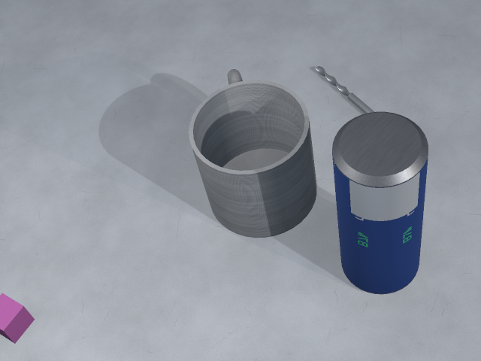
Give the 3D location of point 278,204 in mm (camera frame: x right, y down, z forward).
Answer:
(26, 16, 531)

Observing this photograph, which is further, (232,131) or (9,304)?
(232,131)

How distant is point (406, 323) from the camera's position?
1.664 ft

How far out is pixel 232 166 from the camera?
59.8 centimetres

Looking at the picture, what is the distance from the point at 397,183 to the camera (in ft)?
1.364

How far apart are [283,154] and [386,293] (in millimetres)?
141

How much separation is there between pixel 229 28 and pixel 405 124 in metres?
0.299

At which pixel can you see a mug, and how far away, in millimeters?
[252, 142], 598 millimeters

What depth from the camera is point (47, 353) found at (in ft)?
1.748

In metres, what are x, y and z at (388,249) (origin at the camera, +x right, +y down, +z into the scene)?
(0.090, 0.042, 0.470)

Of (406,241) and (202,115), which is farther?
(202,115)

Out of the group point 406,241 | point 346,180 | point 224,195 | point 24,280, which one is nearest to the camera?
point 346,180

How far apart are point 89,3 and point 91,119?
0.149 m

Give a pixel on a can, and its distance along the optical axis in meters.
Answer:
(380, 199), 0.426 meters

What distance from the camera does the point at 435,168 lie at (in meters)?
0.575

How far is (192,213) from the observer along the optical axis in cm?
58.3

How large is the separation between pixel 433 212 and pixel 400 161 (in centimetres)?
14.7

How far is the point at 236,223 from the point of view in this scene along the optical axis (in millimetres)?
554

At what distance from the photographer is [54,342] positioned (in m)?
0.537
